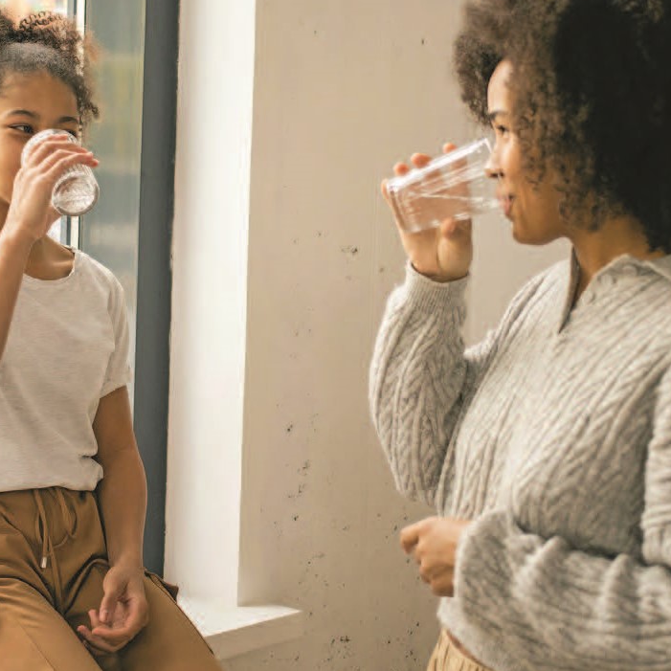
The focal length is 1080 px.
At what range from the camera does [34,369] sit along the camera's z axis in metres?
1.40

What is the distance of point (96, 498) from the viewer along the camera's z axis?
1484mm

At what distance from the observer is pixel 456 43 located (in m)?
1.30

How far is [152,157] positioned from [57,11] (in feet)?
0.99

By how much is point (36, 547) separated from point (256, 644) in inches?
21.9

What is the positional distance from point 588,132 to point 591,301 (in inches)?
6.8

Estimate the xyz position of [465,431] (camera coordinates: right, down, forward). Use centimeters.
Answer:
(14, 11, 119)

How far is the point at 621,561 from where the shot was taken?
99 centimetres

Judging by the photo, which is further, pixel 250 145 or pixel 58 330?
pixel 250 145

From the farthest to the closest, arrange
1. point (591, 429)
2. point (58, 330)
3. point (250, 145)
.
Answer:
point (250, 145)
point (58, 330)
point (591, 429)

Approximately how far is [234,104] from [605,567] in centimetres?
111

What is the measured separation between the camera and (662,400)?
38.6 inches

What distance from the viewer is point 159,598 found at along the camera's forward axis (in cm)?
143

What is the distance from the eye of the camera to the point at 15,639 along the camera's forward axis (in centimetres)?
121

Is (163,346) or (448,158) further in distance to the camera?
(163,346)

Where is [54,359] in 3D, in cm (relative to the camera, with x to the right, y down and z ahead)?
(-37, 3, 142)

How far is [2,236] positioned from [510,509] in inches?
25.9

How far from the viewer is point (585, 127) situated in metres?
1.07

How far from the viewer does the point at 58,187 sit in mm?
1285

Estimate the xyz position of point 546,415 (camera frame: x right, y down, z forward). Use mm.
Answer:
(208, 80, 1070)

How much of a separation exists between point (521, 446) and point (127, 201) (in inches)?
40.8

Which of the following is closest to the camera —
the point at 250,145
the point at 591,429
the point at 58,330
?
the point at 591,429

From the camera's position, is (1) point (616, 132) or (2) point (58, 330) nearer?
(1) point (616, 132)
